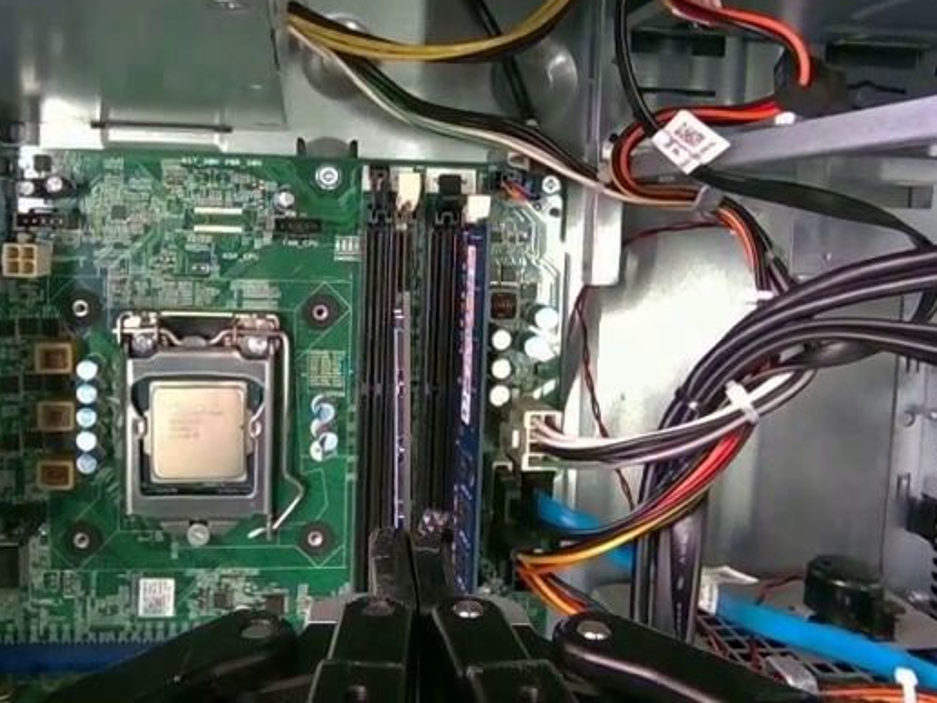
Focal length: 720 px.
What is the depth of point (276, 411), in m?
0.232
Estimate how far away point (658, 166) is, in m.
0.207
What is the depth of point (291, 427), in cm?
23.3
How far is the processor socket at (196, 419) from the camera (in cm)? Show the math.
Physical size: about 3.2 cm
Edges: (196, 382), (196, 482)
Size in the image = 482 - 382 = 100 px
Depth = focal length * physical size / size in the image = 720 * 3.2 / 100 = 23.0 cm
